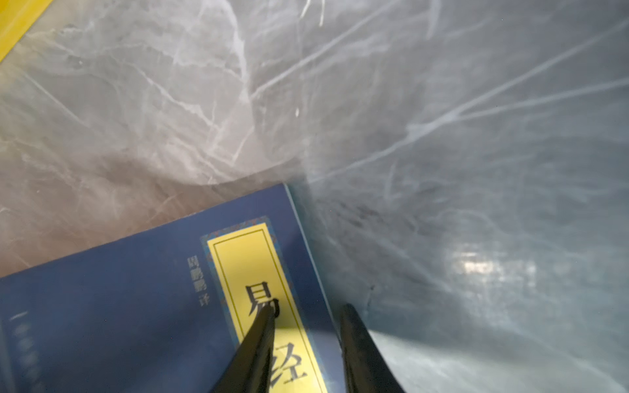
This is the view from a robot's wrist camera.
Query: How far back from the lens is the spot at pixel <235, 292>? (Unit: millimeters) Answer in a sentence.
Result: It's roughly 96 mm from the lens.
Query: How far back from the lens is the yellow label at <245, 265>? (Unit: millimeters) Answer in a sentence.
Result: It's roughly 94 mm from the lens.
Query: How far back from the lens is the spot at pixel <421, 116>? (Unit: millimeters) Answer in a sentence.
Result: It's roughly 70 mm from the lens.
